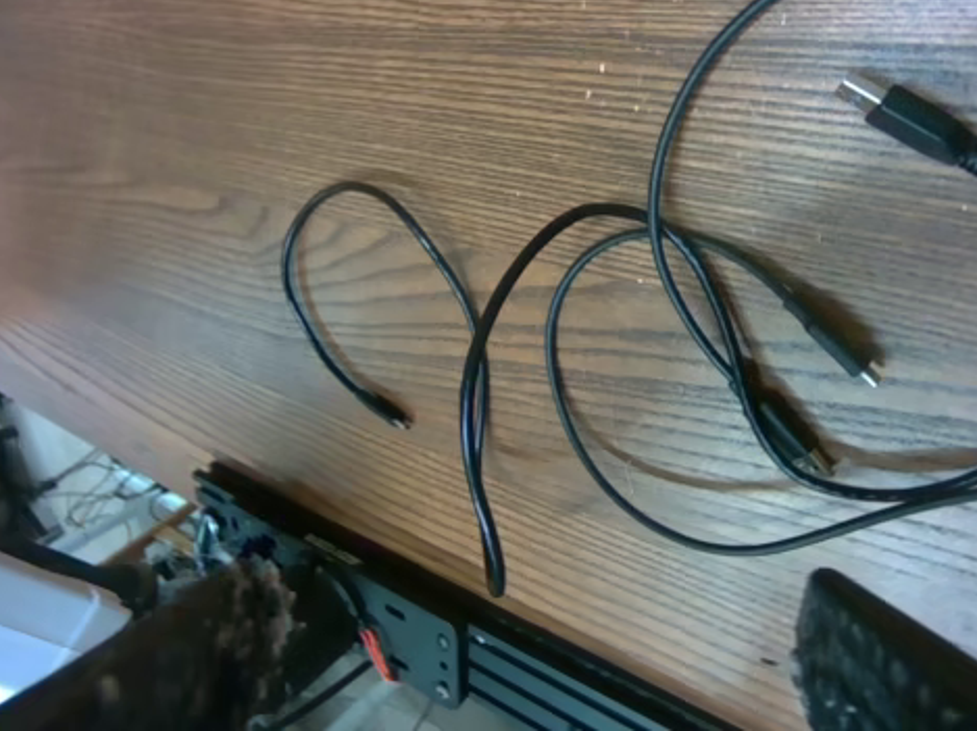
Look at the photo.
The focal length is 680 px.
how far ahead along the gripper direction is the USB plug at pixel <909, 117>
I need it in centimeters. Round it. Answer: 13 cm
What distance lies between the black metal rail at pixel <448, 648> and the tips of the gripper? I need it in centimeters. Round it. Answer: 32 cm
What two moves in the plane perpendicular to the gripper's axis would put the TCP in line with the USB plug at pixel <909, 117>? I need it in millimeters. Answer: 102 mm right, 53 mm up
